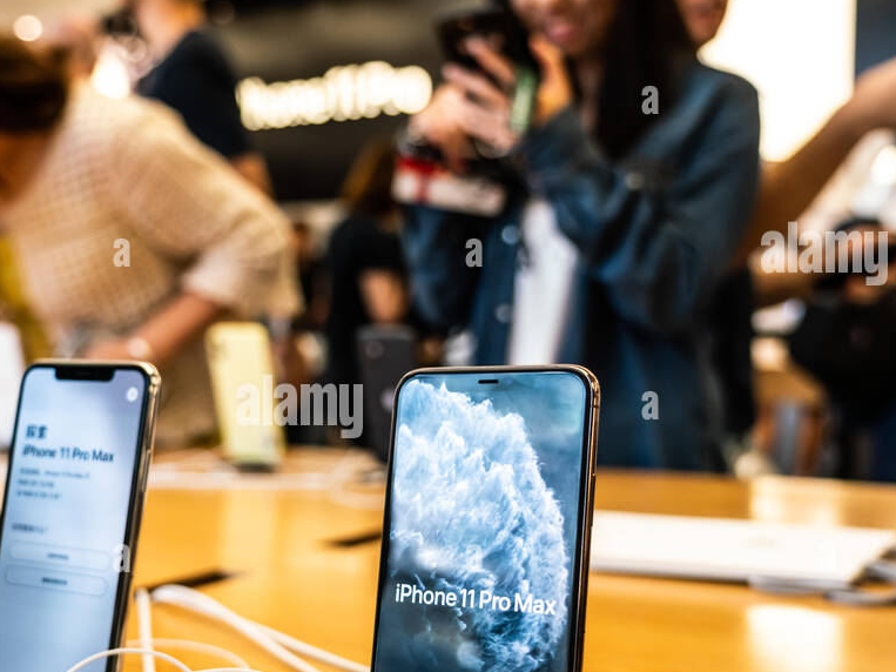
At full length, the blurred yellow phone at (244, 394) measures close to 5.3 in.
The camera sees the iphone on display stand at (482, 617) at a depth of 23.5 in.
The blurred yellow phone at (244, 394) lies at a distance from the iphone on display stand at (482, 617) of about 33.0 in.
